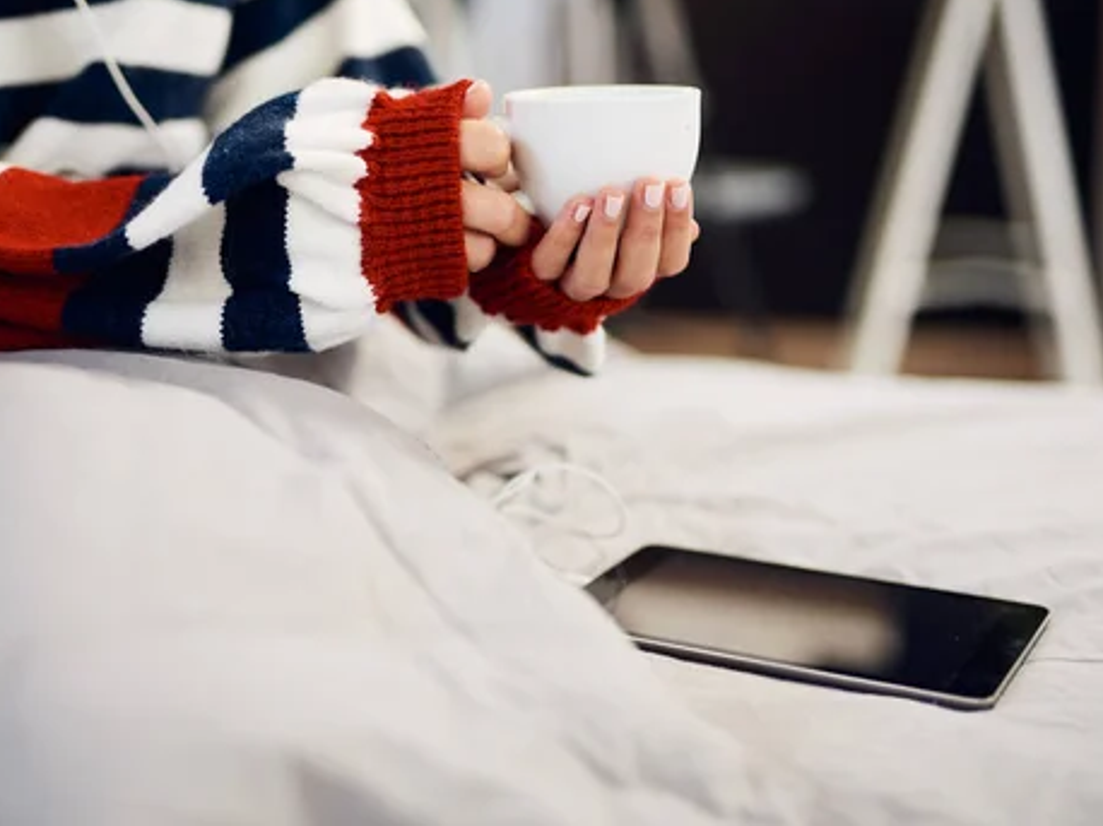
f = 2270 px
Tell me how far into the scene the white sawhorse leg near (935,150) sits, measured from the camera. Tell me briefly.
2627mm, roughly.
Looking at this photo, would you say the white table leg near (1046,172) is nearer to the camera than the white ceramic mug? Return a boolean.
False
Which is the more distant of point (376,266) and point (502,44)? Tell me briefly.
It would be point (502,44).
Nearer to camera: point (398,656), or the red knit cuff near (415,198)? Tell me briefly.
point (398,656)
Now find how far the white sawhorse leg near (935,150) is from the white table leg near (1046,172). Tell me briefly.
Approximately 132mm.
Let me know the depth of point (352,562). Tell me briefly.
921mm from the camera.
Report the point-to-point distance between point (376,266) and the red knit cuff near (415,198). Tell me briefly.
Estimated: 37mm.
